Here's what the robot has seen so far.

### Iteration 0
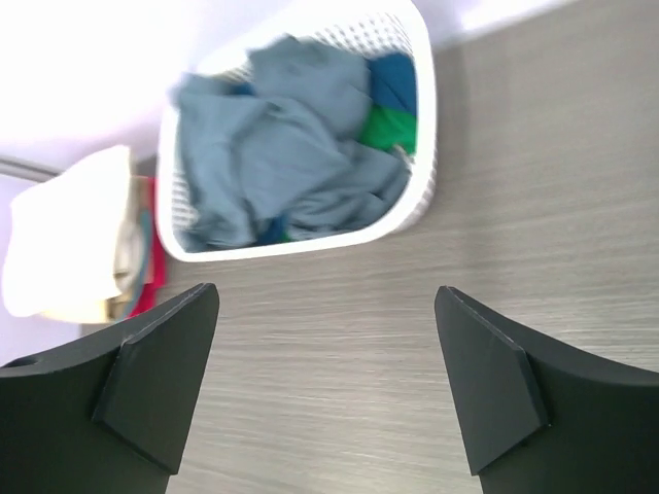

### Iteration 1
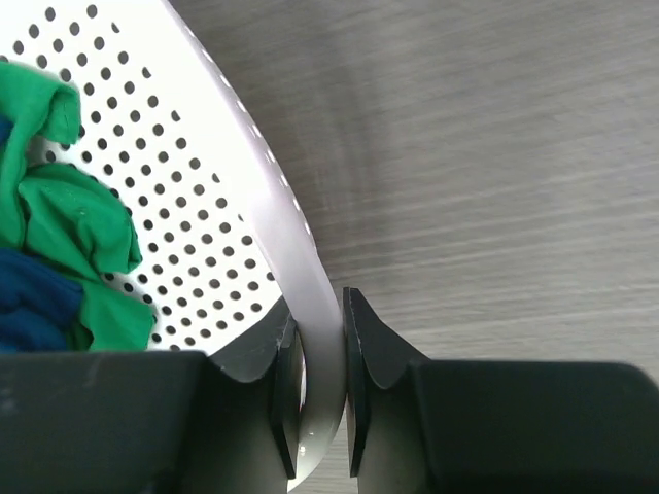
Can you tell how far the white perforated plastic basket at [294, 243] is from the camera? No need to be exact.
10 centimetres
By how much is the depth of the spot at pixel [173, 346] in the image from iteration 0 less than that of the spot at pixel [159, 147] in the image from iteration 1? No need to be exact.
7 centimetres
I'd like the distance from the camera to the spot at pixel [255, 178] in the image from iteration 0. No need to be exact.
42 centimetres
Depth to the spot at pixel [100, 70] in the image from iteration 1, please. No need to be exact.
18 centimetres
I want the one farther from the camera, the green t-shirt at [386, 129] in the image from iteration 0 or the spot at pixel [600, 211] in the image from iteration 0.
The green t-shirt at [386, 129] in the image from iteration 0
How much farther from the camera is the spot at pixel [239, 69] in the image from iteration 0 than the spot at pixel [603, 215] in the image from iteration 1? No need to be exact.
32 centimetres
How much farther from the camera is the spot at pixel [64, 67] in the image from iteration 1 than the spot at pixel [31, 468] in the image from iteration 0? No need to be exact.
12 centimetres
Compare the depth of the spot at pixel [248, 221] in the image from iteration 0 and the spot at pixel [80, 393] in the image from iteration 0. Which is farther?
The spot at pixel [248, 221] in the image from iteration 0
